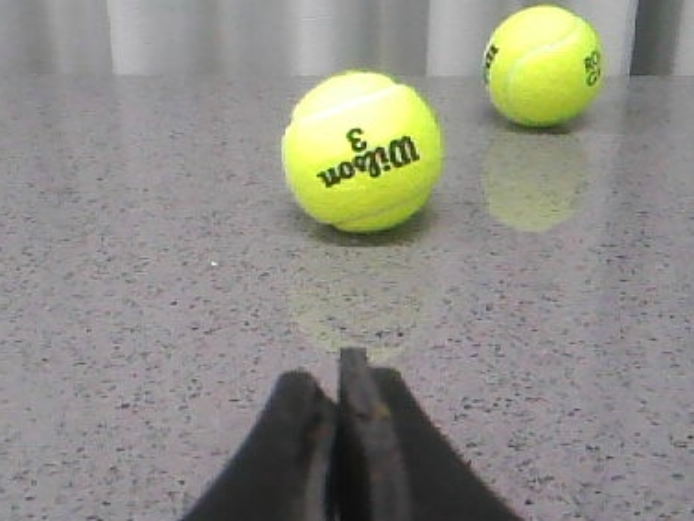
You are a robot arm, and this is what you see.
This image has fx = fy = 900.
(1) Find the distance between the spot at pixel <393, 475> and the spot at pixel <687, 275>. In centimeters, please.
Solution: 29.6cm.
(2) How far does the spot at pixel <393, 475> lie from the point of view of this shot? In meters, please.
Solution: 0.086m.
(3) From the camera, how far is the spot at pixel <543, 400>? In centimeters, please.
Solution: 27.5cm.
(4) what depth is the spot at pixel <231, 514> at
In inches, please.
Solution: 3.1in.
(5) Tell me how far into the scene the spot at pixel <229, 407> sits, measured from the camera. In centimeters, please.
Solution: 27.0cm.
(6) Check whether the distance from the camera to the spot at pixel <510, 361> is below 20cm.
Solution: No.
